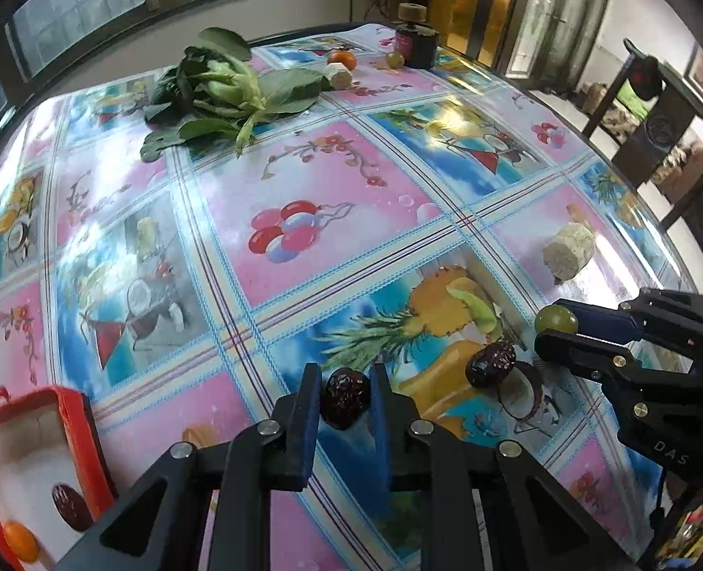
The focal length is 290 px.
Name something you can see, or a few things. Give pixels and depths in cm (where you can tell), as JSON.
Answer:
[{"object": "dark chair", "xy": [655, 118]}, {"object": "red tray", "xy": [74, 430]}, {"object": "wrinkled dark red date", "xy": [345, 400], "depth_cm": 11.2}, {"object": "small orange", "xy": [19, 539]}, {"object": "pale chunk", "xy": [339, 76], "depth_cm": 23.7}, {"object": "grape", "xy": [394, 59], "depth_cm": 27.9}]

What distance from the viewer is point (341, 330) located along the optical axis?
13.8 centimetres

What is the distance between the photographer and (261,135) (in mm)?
208

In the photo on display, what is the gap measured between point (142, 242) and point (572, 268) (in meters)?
0.28

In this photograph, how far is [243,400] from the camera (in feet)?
0.40

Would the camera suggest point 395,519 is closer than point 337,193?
Yes

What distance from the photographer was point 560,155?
223mm

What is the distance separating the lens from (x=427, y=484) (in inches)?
2.40

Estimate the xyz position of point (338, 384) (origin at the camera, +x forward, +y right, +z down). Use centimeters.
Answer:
(11.3, -0.5, 4.0)

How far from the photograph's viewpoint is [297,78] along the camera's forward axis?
248 mm

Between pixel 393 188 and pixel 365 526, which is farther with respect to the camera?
pixel 393 188

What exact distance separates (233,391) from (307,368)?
0.04 m

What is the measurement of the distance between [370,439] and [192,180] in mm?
206

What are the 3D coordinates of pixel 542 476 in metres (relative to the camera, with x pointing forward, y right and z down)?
(0.051, 0.050, 0.049)

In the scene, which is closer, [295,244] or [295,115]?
[295,244]

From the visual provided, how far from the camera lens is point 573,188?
0.661 feet

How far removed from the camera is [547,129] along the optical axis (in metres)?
0.24

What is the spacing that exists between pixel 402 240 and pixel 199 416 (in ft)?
0.47
